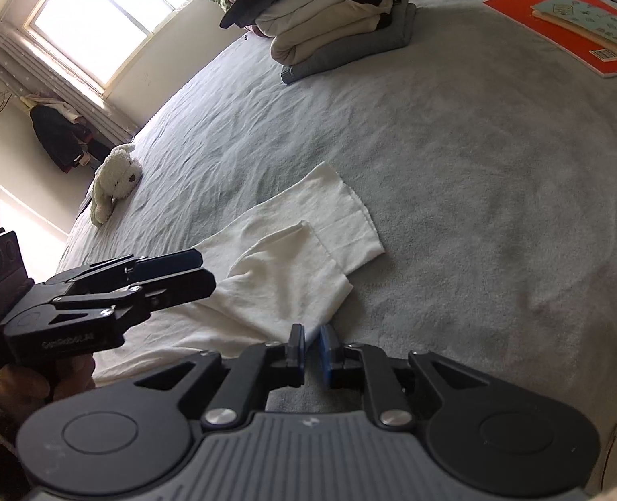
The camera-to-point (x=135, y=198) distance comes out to 0.602 m.
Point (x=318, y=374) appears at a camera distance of 0.150 m.
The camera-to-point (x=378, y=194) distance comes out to 0.192 m.
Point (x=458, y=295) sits 0.129 m from the camera.
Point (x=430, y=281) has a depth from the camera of 0.142 m.
